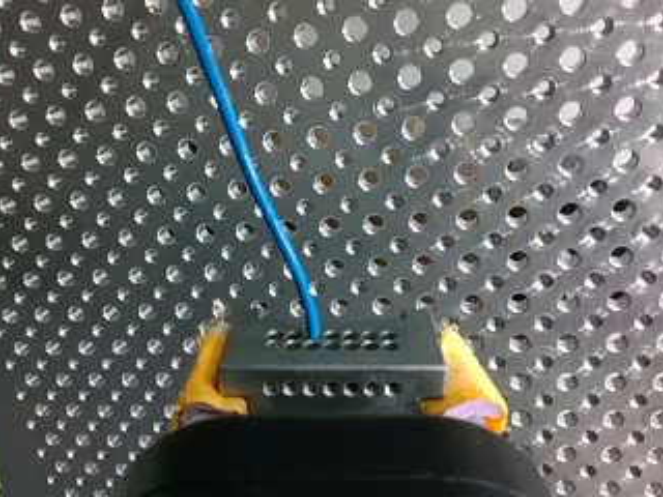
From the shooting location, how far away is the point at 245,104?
0.27 meters

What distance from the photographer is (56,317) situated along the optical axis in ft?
1.07

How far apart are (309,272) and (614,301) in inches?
5.22

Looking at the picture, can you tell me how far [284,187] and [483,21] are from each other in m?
0.10

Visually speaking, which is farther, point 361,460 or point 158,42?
point 158,42

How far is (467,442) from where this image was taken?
80 millimetres

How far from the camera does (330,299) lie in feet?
0.96

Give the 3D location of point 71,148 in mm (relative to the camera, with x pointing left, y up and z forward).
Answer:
(120, 46, 289)

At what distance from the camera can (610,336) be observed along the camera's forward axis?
0.896 feet

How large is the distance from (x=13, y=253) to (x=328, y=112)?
18.0 centimetres

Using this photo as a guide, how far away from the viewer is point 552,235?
0.860 feet

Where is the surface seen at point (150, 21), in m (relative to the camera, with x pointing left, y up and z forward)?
(0.075, 0.094, 0.261)

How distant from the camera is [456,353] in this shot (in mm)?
125

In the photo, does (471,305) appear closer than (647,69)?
No

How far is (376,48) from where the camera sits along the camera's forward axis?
0.814 ft

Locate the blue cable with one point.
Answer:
[243,156]

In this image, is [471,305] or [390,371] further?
[471,305]

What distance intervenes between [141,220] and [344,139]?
107 millimetres
